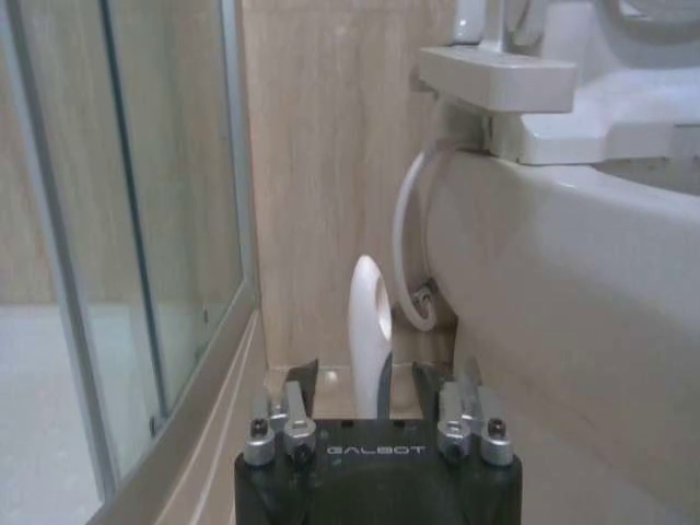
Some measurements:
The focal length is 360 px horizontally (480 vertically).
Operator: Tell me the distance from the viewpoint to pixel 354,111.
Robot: 68.5 centimeters.
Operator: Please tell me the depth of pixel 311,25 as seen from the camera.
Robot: 66.2 centimeters.
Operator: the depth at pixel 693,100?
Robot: 39.7 centimeters.
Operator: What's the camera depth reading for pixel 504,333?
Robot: 40.3 centimeters.
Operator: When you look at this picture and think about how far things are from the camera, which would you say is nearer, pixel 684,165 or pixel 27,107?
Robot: Pixel 27,107.
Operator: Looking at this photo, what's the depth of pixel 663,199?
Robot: 24.3 centimeters.
